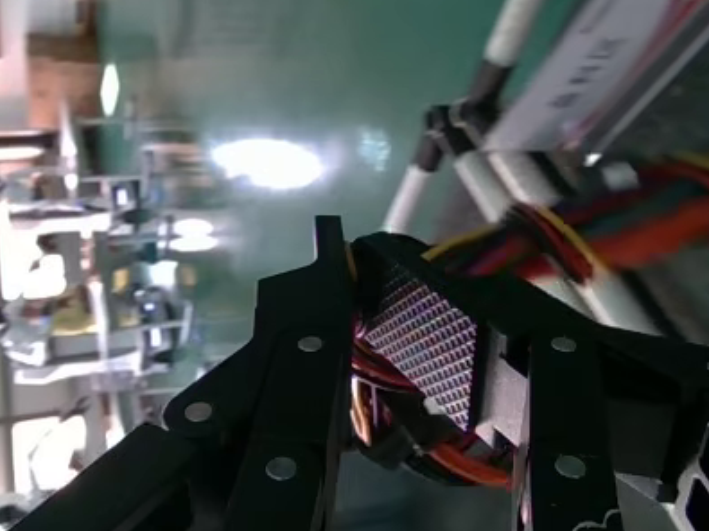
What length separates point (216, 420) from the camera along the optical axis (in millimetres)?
107

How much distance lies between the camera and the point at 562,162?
2.356 feet

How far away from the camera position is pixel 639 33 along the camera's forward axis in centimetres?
59.2

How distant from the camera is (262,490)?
0.10 m

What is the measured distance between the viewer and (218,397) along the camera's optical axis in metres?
0.11

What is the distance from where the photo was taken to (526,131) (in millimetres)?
675

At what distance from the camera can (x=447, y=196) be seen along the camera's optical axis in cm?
85.6

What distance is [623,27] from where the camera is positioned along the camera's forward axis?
1.912 ft

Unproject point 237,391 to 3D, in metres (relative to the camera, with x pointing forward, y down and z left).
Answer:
(0.114, 0.018, 0.017)

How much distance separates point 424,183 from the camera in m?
0.85

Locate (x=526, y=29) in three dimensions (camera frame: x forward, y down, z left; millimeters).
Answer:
(683, -205, -148)
